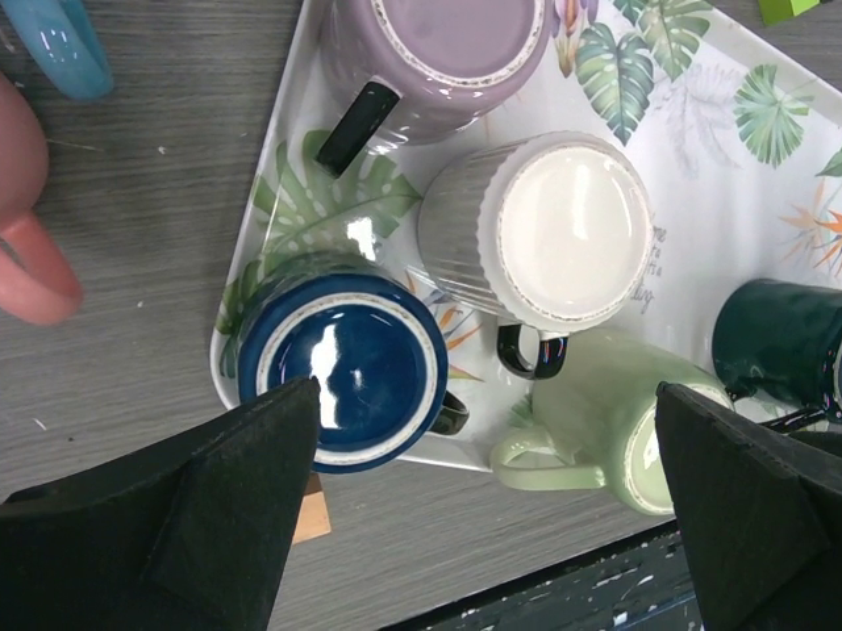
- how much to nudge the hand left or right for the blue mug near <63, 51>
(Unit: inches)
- left: 5.1 in
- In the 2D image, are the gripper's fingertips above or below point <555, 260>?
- below
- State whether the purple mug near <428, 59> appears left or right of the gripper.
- left
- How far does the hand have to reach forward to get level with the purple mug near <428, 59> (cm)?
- 12.8 cm
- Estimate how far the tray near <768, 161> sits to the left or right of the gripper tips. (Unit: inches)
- right: 7.7 in
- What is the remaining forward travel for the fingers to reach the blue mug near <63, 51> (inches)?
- 3.6 in
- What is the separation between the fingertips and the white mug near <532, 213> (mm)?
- 98 mm
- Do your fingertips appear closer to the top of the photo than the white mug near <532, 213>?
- no
